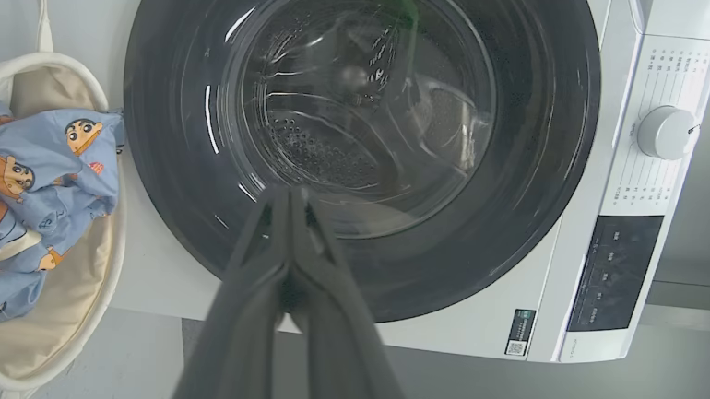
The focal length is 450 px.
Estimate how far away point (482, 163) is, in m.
0.556
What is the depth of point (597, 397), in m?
1.300
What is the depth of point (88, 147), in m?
0.506
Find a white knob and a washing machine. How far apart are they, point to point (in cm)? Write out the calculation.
White knob: pixel (669, 129), depth ≈ 52.9 cm
Washing machine: pixel (391, 17), depth ≈ 53.0 cm
Offset across the image ≈ 35.9 cm
Depth offset = 53.0 - 52.9 = 0.1 cm
Distance = √(offset across the image² + depth offset²) = √(35.9² + 0.1²) = 35.9 cm
